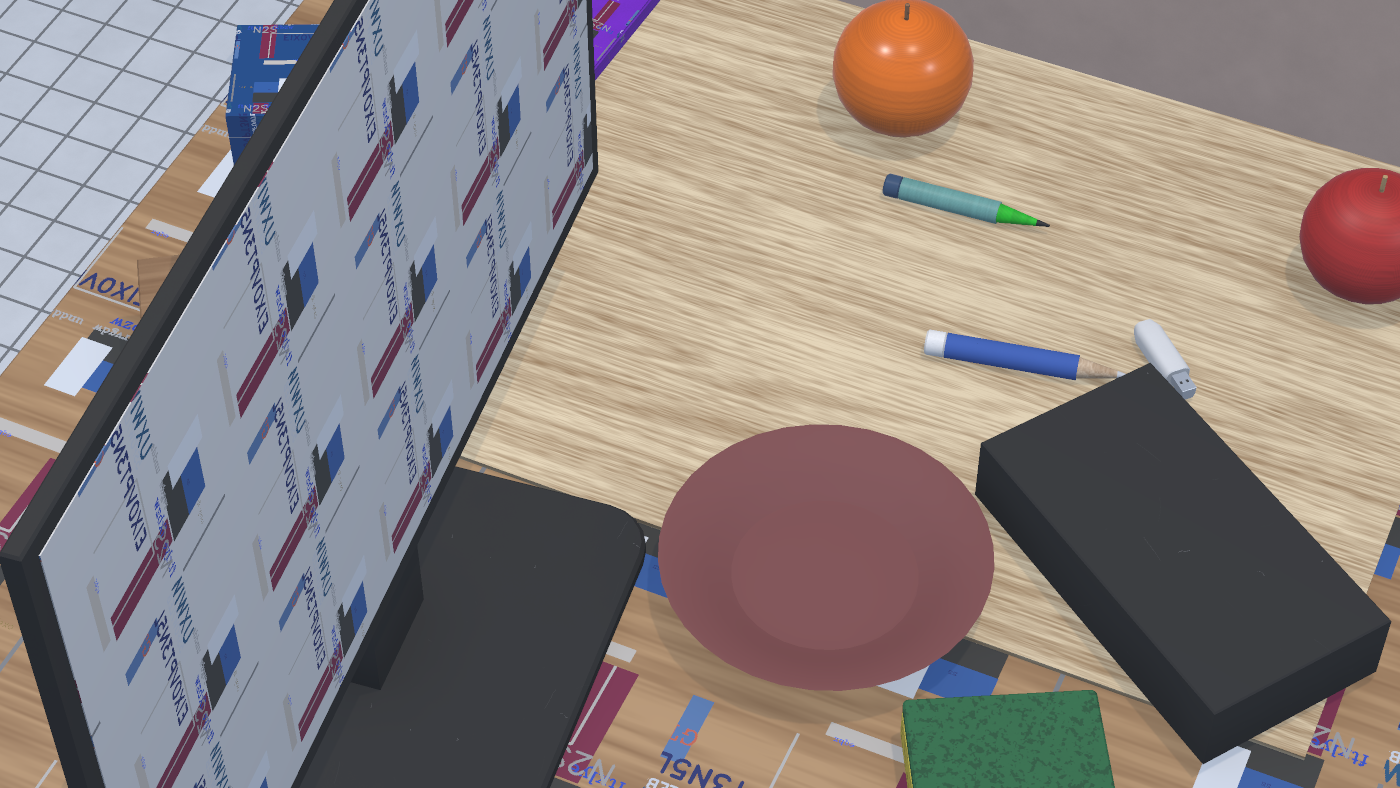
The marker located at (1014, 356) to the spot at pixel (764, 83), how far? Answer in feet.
0.8

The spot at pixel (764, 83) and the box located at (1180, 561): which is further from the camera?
spot at pixel (764, 83)

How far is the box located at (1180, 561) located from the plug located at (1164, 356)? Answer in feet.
0.5

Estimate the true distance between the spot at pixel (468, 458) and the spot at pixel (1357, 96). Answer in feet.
2.5

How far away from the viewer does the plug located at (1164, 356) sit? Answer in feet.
4.8

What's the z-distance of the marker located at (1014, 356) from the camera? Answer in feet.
4.8

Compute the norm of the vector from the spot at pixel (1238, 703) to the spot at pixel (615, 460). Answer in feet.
1.1

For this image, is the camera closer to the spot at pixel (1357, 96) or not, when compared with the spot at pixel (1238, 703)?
no

